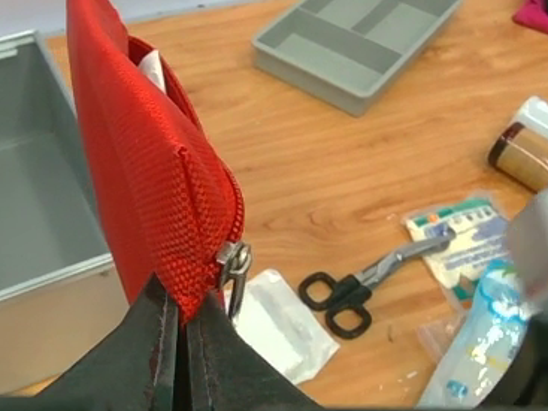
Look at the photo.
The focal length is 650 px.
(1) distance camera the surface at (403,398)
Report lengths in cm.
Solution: ~48.1 centimetres
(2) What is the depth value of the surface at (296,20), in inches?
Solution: ~29.3 inches
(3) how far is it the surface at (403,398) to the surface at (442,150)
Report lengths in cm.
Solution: ~27.0 centimetres
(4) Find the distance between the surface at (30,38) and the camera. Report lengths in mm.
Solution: ~520 millimetres
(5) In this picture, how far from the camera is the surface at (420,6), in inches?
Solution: ~31.5 inches
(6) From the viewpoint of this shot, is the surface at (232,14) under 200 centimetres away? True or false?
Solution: true
